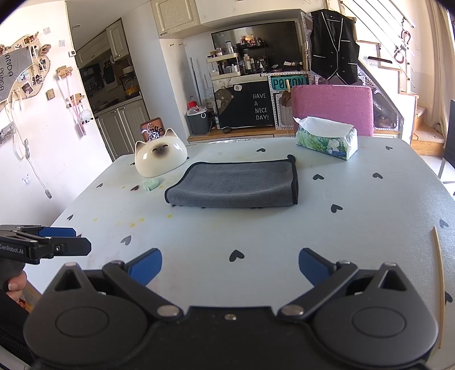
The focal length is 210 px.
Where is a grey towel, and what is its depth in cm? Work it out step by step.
Location: (247, 184)
Edges: (166, 190), (297, 179)
Size in the image = √((297 - 166)² + (190 - 179)²) = 131 px
Actual size ≈ 29.7 cm
Distance = focal length · actual size / size in the image = 210 · 29.7 / 131 = 47.6 cm
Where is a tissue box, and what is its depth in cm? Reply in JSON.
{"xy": [327, 136], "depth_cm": 48.8}
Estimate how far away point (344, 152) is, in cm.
49.0
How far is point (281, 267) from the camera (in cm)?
30.3
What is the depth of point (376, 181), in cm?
40.9
